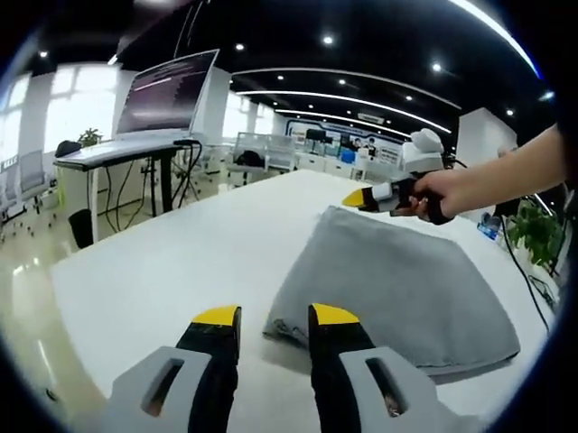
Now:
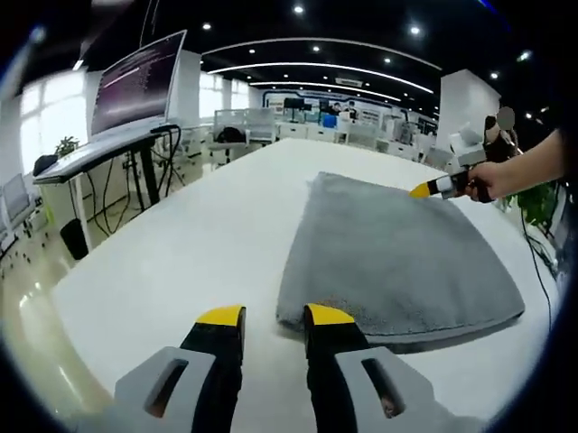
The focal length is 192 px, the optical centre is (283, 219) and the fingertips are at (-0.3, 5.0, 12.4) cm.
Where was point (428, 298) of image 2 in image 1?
[418, 336]
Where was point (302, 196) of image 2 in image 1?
[309, 226]
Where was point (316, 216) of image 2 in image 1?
[319, 246]
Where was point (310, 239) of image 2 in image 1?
[309, 267]
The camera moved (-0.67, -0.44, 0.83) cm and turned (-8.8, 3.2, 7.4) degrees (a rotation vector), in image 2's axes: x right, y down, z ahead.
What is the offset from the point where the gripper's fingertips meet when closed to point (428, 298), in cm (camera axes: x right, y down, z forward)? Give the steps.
Match in image 1: (418, 336)
Lens distortion: too large to triangulate
Depth by eye ≈ 13.1 cm
Right of the camera ≈ 13.8 cm
Down from the camera ≈ 7.5 cm
Offset = (right, down, depth) - fingertips = (13.8, 7.5, 13.1) - (-0.3, 5.0, 12.4) = (14.1, 2.5, 0.7) cm
Between the fingers? no
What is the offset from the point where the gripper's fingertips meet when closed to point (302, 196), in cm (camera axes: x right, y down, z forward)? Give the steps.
Match in image 1: (309, 226)
Lens distortion: small
Corrected for the turn = (309, 226) rotated by (8.8, -3.2, -7.4) degrees = (297, 194)
Parallax in x = 297 - 302 = -5 px, too small to triangulate
Depth by eye ≈ 32.2 cm
Right of the camera = (x - centre x) * depth / focal length = (302 - 283) * 32.2 / 192 = 3.2 cm
Down from the camera = (y - centre y) * depth / focal length = (196 - 219) * 32.2 / 192 = -3.9 cm
Offset = (right, down, depth) - fingertips = (3.2, -3.9, 32.2) - (-0.3, 5.0, 12.4) = (3.5, -8.9, 19.8) cm
Between the fingers? no
